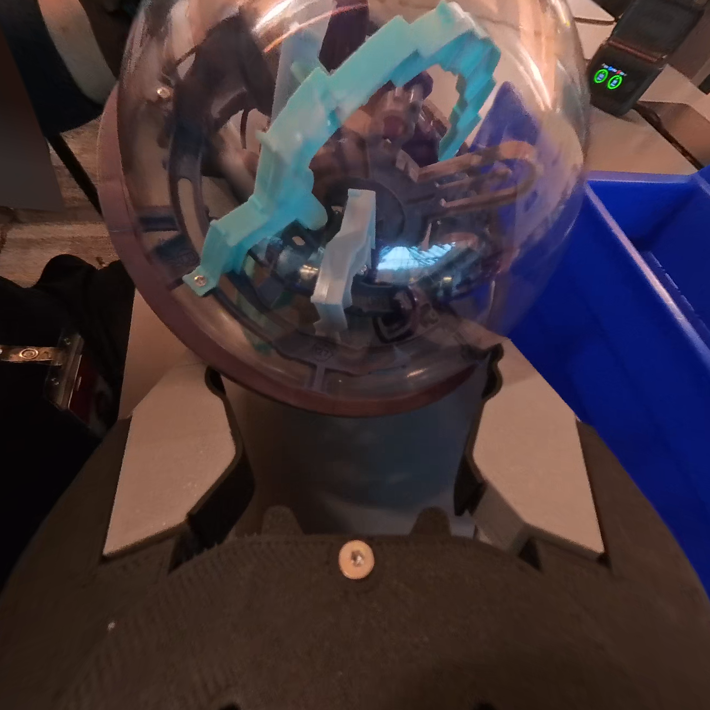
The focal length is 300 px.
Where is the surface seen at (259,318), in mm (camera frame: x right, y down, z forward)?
(-26, -10, 82)

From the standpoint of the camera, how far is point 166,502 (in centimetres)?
6.2

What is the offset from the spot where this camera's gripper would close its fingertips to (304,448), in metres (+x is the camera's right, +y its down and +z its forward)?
(-0.027, 0.064, 0.006)

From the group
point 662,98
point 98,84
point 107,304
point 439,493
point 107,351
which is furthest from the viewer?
point 662,98

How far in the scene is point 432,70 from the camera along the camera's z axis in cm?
6.3

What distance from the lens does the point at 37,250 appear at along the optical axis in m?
1.06

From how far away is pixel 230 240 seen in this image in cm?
7.0

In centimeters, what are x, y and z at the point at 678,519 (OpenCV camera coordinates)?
(10.7, 5.4, 9.8)

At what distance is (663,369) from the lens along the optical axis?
0.10 m

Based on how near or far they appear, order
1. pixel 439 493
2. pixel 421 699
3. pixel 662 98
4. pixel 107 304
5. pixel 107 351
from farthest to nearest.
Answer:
pixel 662 98 > pixel 107 304 > pixel 107 351 > pixel 439 493 > pixel 421 699

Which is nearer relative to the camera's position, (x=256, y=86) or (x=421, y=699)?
(x=421, y=699)

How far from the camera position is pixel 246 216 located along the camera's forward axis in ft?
0.23

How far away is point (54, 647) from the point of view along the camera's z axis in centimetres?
4.3

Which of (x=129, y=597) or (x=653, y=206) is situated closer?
(x=129, y=597)

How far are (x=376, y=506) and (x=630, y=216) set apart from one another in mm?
305

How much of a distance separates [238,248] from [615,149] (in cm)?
48.4

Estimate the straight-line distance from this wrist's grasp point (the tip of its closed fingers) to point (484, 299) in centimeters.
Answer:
7.8

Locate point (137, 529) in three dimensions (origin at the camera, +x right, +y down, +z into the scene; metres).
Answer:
(-0.042, 0.034, 0.057)

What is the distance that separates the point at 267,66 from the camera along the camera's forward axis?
2.51 inches

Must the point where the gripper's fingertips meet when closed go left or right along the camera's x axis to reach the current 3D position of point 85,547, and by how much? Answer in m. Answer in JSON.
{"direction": "left", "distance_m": 0.049}

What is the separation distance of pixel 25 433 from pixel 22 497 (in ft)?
0.15

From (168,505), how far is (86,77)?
33.8 centimetres

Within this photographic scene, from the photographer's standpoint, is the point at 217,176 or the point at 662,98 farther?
the point at 662,98

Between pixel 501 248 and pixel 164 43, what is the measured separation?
91 mm

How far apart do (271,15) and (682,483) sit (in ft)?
0.56

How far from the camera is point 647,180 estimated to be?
0.23 m

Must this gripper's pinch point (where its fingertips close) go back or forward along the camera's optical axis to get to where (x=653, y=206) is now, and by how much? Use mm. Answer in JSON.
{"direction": "forward", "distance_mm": 89}
